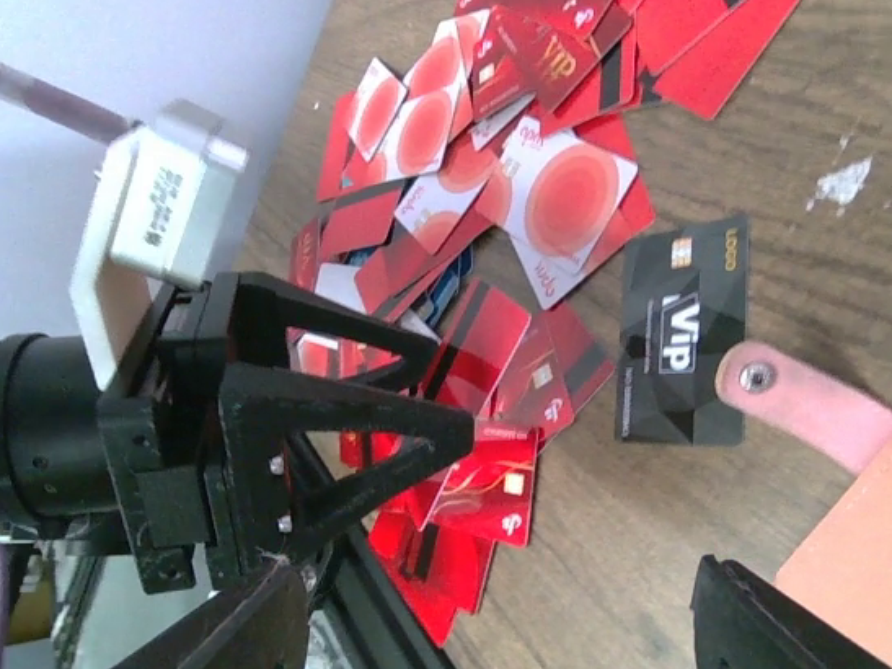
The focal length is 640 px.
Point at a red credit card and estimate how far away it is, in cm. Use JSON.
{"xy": [483, 503], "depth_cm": 30.2}
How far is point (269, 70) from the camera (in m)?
0.602
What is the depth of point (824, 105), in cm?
21.8
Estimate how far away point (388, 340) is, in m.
0.251
